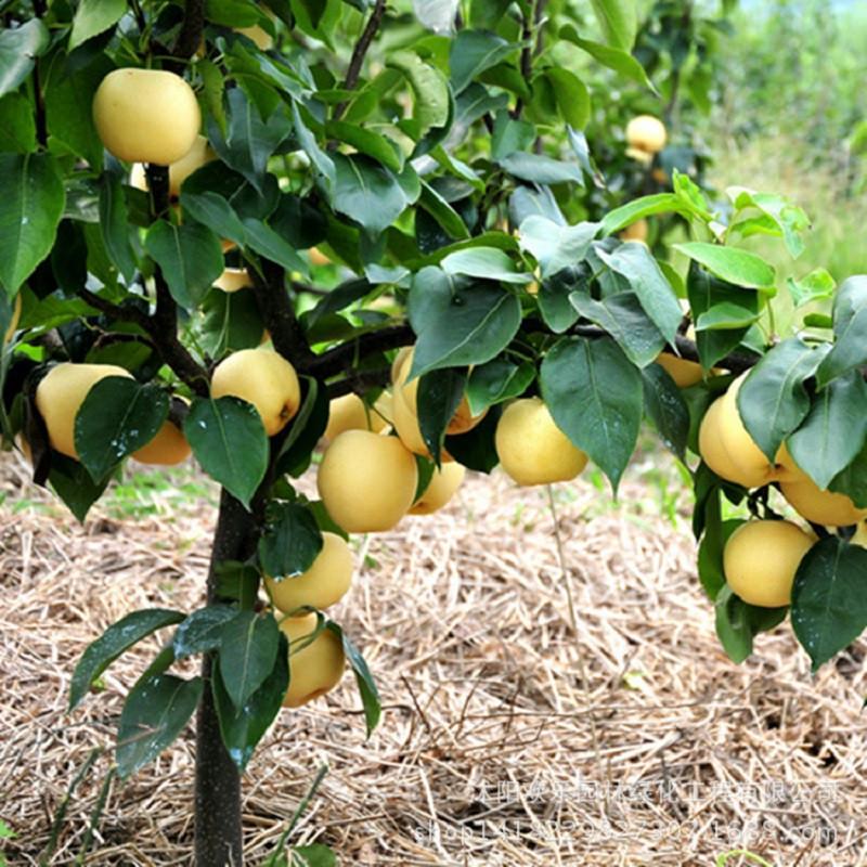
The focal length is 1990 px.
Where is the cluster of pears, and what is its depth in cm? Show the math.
Location: (384, 458)
Edge pixels: (351, 532), (410, 350)
Apparent size = √((410 - 351)² + (532 - 350)²) = 191 px
Real size ≈ 15.9 cm
Depth = focal length · real size / apparent size = 1990 · 15.9 / 191 = 165.7 cm
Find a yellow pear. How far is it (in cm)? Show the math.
Location: (146, 115)
Edge pixels: (94, 95), (196, 134)
Apparent size = √((196 - 94)² + (134 - 95)²) = 109 px
Real size ≈ 8.0 cm
Depth = focal length · real size / apparent size = 1990 · 8.0 / 109 = 146.1 cm
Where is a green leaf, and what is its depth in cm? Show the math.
Location: (595, 400)
Edge pixels: (569, 337), (616, 491)
Apparent size = √((616 - 569)² + (491 - 337)²) = 161 px
Real size ≈ 11.9 cm
Depth = focal length · real size / apparent size = 1990 · 11.9 / 161 = 147.1 cm
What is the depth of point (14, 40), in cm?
139.4
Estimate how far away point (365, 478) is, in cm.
163.9
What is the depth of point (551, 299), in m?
1.491
